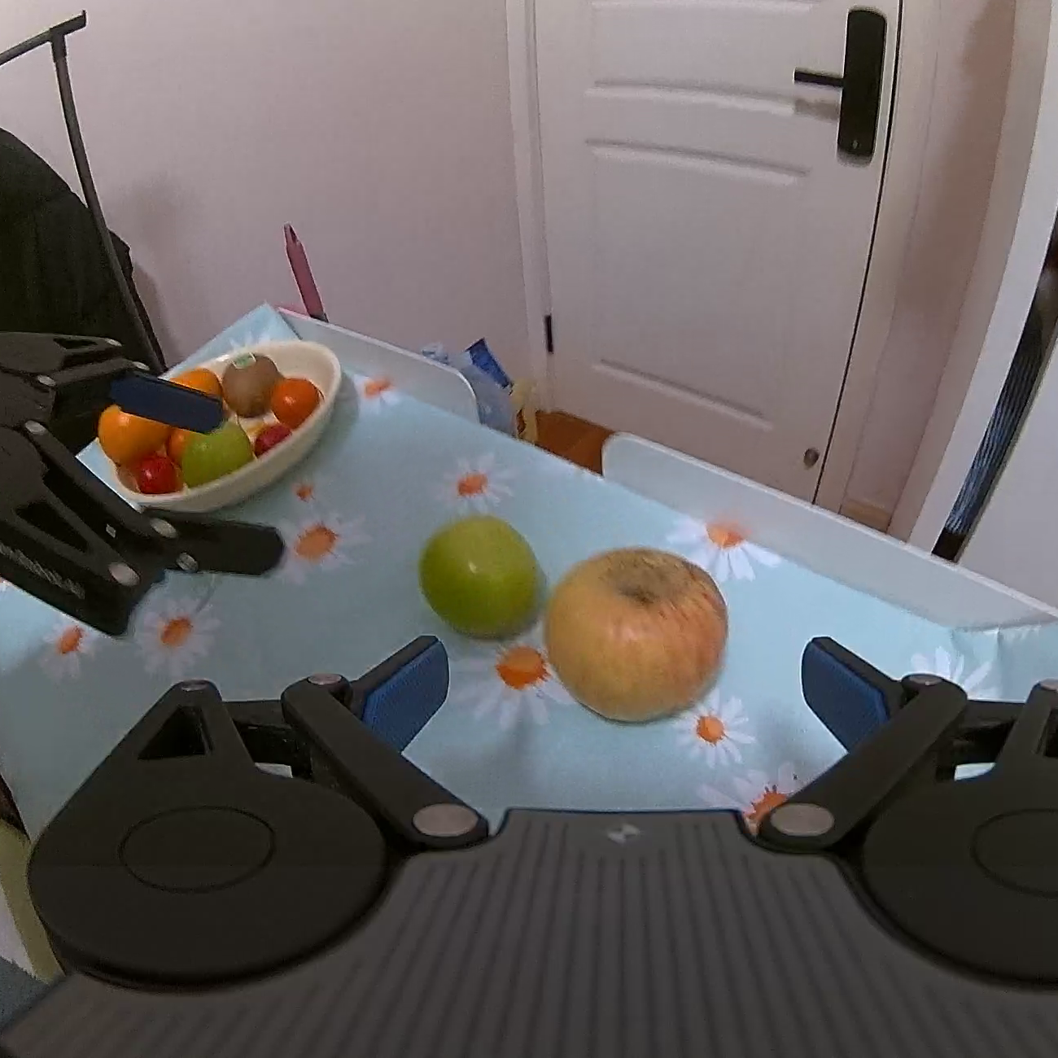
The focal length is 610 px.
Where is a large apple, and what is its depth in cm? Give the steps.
Location: (633, 618)
Edge pixels: (545, 634), (726, 634)
Apparent size = 726 - 545 = 181 px
True size ≈ 7.1 cm
Depth = focal length × true size / apparent size = 610 × 7.1 / 181 = 23.9 cm
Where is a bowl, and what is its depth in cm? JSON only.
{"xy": [312, 361], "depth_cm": 43.8}
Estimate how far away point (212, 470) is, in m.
0.32
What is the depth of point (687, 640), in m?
0.22
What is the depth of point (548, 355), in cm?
160.4
